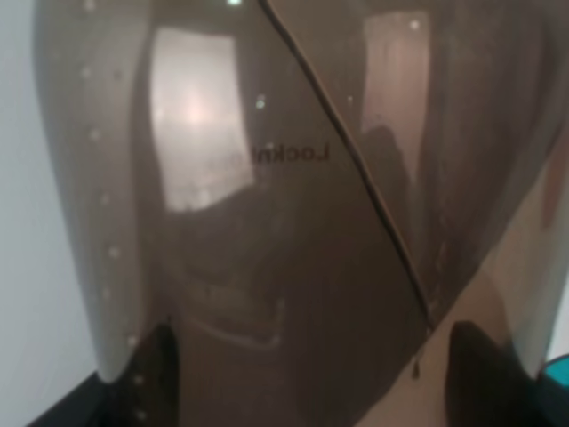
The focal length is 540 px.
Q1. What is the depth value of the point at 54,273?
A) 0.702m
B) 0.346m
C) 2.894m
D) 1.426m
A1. B) 0.346m

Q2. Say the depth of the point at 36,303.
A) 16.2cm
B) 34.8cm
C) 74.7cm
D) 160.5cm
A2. B) 34.8cm

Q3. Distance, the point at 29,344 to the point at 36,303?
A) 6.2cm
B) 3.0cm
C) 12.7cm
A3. B) 3.0cm

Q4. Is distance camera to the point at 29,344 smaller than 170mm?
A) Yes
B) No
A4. B) No

